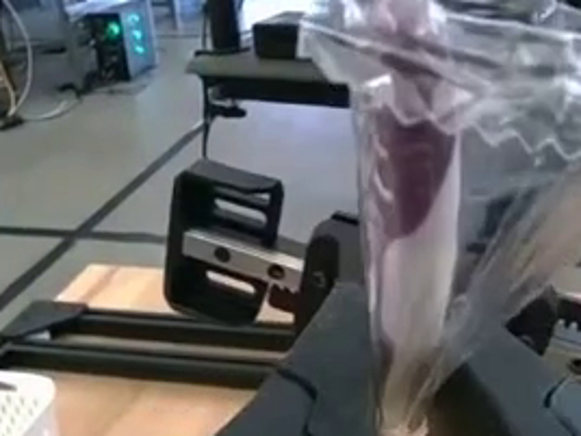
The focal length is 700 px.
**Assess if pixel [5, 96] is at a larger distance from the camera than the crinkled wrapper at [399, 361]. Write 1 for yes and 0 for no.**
1

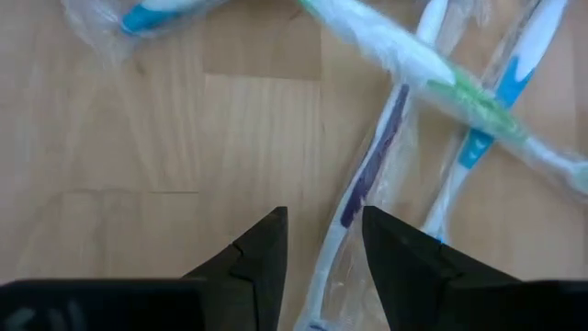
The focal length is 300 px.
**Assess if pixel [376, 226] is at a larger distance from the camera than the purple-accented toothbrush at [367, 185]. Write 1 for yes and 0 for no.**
0

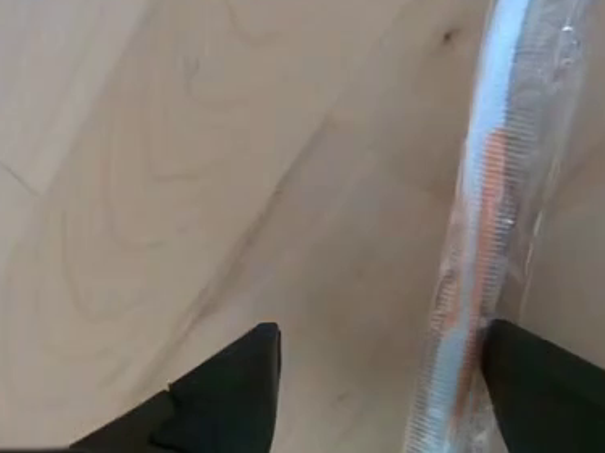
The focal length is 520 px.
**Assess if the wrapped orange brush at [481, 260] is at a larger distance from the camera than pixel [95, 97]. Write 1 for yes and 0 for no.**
0

